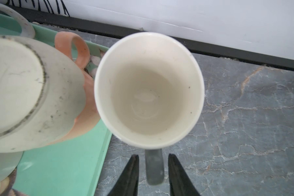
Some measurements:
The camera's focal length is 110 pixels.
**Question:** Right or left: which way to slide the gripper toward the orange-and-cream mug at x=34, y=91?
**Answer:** Left.

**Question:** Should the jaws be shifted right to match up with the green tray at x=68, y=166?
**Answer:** No.

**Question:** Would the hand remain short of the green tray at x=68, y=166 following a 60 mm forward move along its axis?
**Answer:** No.

